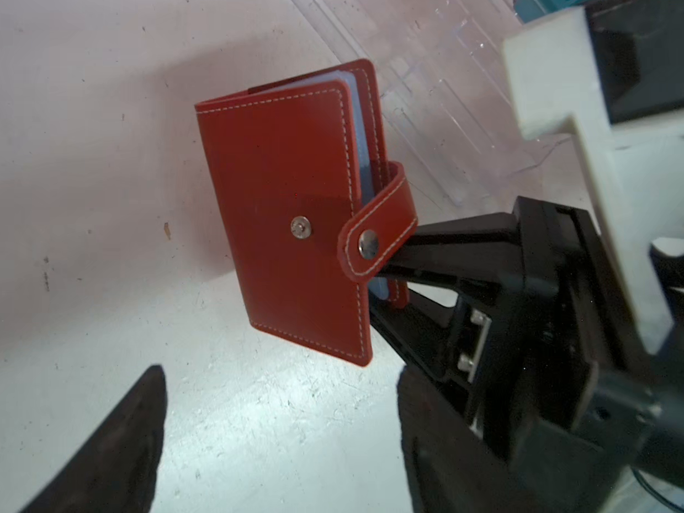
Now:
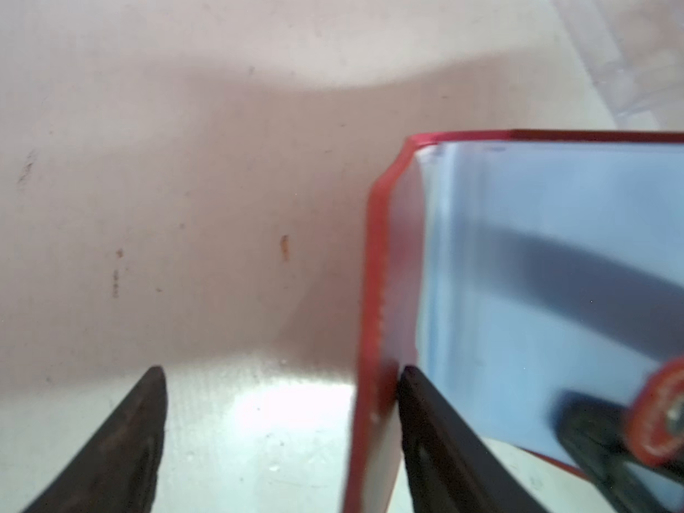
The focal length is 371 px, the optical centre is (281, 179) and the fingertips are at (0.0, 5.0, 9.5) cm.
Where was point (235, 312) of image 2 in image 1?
[139, 281]
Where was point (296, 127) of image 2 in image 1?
[161, 149]
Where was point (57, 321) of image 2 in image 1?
[5, 317]
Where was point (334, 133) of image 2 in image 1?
[188, 148]
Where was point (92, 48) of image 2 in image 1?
[2, 122]
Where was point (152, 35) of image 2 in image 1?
[46, 106]
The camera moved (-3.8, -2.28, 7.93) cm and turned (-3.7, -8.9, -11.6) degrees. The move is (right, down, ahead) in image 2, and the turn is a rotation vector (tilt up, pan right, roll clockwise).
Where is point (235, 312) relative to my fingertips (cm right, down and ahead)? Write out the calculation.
Same point in image 1: (139, 281)
Lens distortion: small
Corrected for the turn = (139, 281) rotated by (3.7, 8.9, 11.6) degrees = (189, 229)
Parallax in y = 229 − 312 = -83 px
Pixels from centre = 229 − 179 = 50 px
Depth = (focal length × move down − pixels from centre × move ahead) / parallax = (371 × (-2.28) − 50 × 7.93) / (-83) = (-845.88 − 396.5) / (-83) = -1242.38 / (-83) = 15.0 cm
Right of the camera ≈ -1.8 cm
Down from the camera ≈ 5.0 cm
Offset = (right, down, depth) − fingertips = (-1.8, 5.0, 15.0) − (0.0, 5.0, 9.5) = (-1.8, 0.0, 5.5) cm
Between the fingers? no
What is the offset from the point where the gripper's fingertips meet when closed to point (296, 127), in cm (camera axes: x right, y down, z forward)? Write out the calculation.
Same point in image 1: (161, 149)
Lens distortion: small
Corrected for the turn = (161, 149) rotated by (3.7, 8.9, 11.6) degrees = (231, 109)
Parallax in x = 231 − 296 = -65 px
Pixels from centre = 231 − 281 = -50 px
Depth = (focal length × move right − pixels from centre × move ahead) / parallax = (371 × (-3.8) − (-50) × 7.93) / (-65) = (-1409.8 − (-396.5)) / (-65) = -1013.3 / (-65) = 15.6 cm
Right of the camera ≈ 0.7 cm
Down from the camera ≈ -2.0 cm
Offset = (right, down, depth) − fingertips = (0.7, -2.0, 15.6) − (0.0, 5.0, 9.5) = (0.7, -7.0, 6.1) cm
Between the fingers? no
